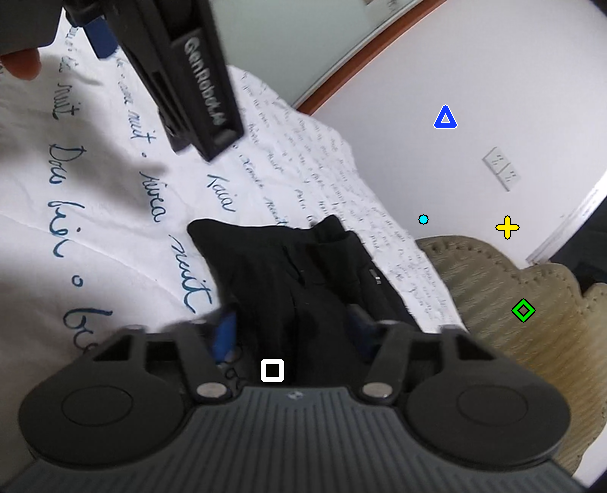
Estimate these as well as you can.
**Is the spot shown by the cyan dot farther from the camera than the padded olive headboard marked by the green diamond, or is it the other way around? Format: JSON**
{"answer": "spot shown by the cyan dot"}

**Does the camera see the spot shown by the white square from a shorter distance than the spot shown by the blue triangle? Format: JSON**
{"answer": true}

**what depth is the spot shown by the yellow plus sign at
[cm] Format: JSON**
{"answer_cm": 100.3}

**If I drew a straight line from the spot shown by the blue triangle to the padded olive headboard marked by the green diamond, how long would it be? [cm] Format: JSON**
{"answer_cm": 95.2}

